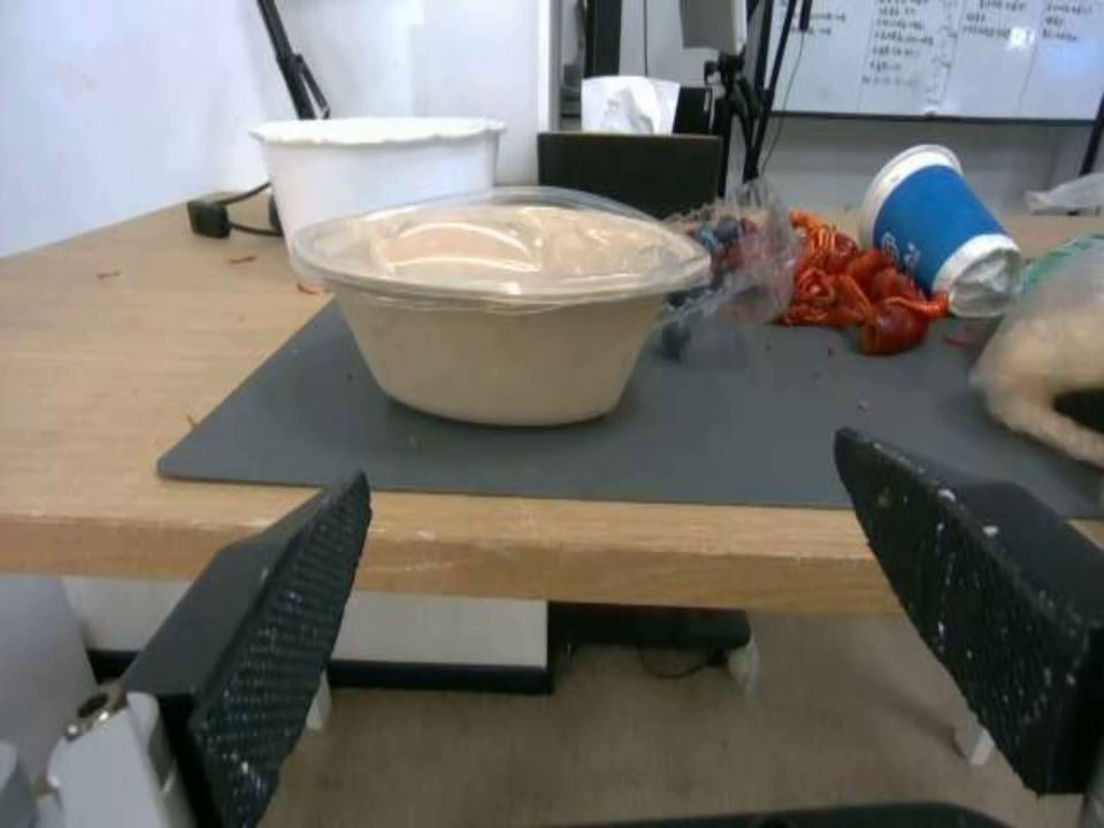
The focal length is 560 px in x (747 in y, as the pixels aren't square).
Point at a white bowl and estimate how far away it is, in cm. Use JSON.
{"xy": [500, 308], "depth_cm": 22.5}
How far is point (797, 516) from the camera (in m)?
0.24
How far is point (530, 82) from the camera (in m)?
0.74
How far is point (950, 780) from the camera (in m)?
1.02
